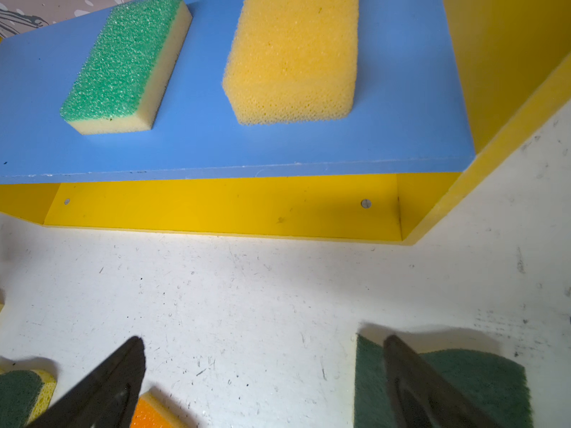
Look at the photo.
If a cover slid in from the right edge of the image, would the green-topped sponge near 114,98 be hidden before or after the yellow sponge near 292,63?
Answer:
After.
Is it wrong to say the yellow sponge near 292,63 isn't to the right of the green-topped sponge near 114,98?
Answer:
Yes.
